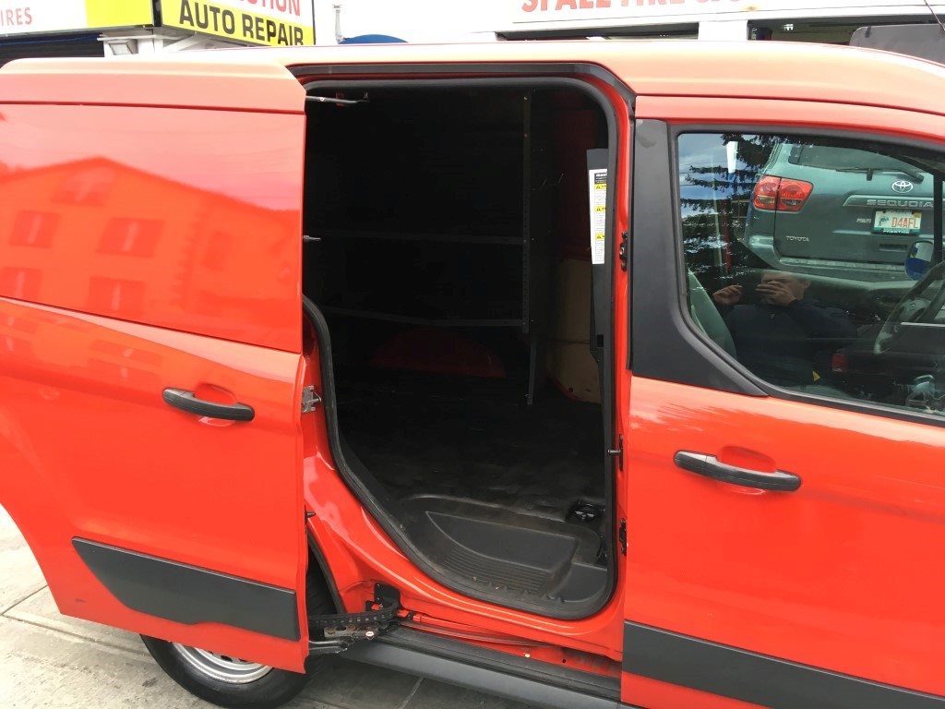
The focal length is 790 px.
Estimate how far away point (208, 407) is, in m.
1.756
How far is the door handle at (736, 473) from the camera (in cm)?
156.7
